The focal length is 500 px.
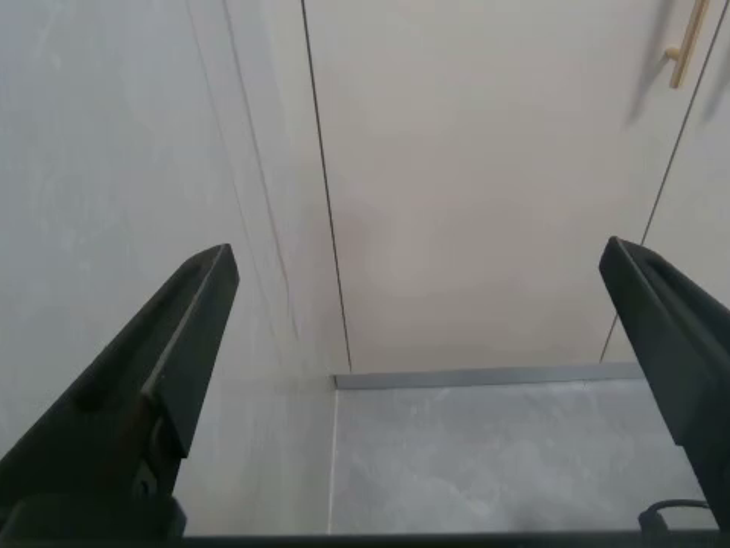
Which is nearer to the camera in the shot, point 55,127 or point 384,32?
point 55,127

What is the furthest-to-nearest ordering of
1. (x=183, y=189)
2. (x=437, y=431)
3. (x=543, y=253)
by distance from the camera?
(x=437, y=431) → (x=543, y=253) → (x=183, y=189)

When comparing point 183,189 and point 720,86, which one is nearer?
point 183,189

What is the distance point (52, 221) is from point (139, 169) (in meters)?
0.061

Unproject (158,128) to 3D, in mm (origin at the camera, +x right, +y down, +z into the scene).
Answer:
(-100, -71, 245)

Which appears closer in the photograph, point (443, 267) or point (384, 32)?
point (384, 32)

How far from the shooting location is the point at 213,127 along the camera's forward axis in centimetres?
30.9

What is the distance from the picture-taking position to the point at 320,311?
2.161ft

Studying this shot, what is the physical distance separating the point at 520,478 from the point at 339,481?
0.913 ft

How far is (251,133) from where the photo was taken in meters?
0.380

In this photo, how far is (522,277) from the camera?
640mm

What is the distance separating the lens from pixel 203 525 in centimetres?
29.5

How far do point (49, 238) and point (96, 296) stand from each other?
1.27 inches

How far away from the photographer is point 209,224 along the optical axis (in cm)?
30.2

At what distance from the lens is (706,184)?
0.554m

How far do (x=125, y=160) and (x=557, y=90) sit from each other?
1.334 feet

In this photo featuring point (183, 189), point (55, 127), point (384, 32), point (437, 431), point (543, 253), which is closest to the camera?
point (55, 127)

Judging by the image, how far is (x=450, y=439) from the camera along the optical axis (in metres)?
0.802

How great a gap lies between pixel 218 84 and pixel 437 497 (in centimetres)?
64.8

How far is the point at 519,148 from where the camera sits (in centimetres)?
51.1

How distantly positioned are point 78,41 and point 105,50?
0.017 m

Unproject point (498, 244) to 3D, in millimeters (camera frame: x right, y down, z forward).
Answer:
(163, -36, 599)

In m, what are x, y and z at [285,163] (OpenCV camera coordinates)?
(-0.077, -0.106, 0.481)
